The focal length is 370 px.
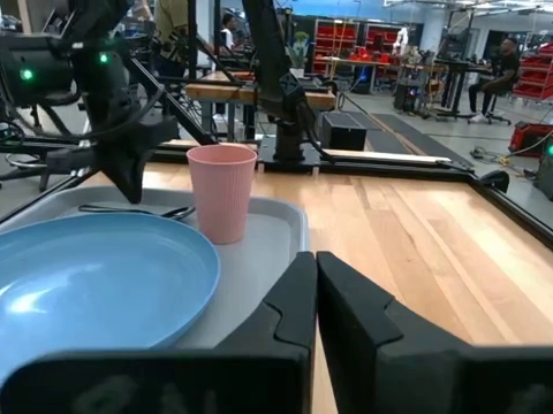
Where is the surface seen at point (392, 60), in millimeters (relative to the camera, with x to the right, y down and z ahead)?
(1653, -2095, 5175)

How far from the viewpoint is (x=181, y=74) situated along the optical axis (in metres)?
2.264

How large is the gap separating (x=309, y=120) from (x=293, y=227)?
298mm

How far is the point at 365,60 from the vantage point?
5152 mm

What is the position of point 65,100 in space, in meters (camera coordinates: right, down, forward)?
(-0.244, -0.123, 0.428)

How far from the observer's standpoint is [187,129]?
734 millimetres

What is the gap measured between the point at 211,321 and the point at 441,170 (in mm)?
623

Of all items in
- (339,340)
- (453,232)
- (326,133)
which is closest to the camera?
(339,340)

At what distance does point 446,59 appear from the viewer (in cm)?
497.6

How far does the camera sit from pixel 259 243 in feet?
1.542

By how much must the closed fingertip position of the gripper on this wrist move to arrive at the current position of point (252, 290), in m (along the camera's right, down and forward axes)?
(-0.037, 0.068, 0.270)

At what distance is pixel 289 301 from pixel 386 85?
19.430ft

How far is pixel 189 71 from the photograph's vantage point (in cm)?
223.2

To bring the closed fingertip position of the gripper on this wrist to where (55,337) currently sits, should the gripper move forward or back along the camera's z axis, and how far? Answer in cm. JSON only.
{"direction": "forward", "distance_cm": 18.9}

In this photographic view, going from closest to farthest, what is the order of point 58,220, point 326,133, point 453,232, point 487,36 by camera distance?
1. point 58,220
2. point 453,232
3. point 326,133
4. point 487,36

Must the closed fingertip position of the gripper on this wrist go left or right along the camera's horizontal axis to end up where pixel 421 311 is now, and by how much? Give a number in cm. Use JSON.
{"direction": "right", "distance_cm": 13.2}

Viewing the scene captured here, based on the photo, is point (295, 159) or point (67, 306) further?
point (295, 159)

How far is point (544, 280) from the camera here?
43.1 centimetres

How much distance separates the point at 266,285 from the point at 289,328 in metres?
0.331

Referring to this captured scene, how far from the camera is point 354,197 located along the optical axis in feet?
2.104

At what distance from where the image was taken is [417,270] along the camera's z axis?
0.435m

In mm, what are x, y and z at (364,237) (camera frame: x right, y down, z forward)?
(121, 42, 503)

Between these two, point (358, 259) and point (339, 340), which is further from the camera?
point (358, 259)

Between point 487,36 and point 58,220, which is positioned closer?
point 58,220

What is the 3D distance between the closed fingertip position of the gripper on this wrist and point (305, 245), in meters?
0.318

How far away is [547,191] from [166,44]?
336.9 centimetres

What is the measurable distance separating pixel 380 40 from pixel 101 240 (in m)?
5.465
